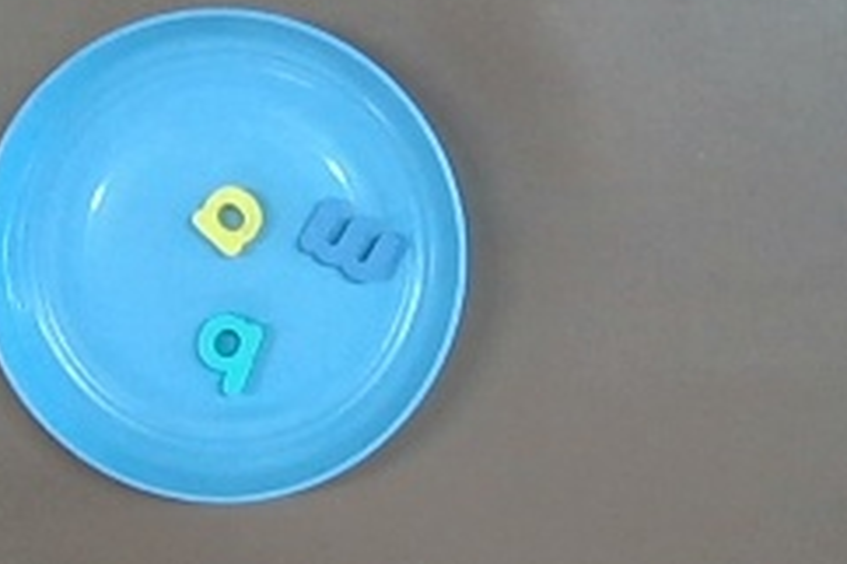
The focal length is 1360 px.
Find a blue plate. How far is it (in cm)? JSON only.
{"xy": [208, 376], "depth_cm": 56.5}
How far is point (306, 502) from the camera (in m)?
0.574
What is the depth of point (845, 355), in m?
0.564
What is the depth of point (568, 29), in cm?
55.6
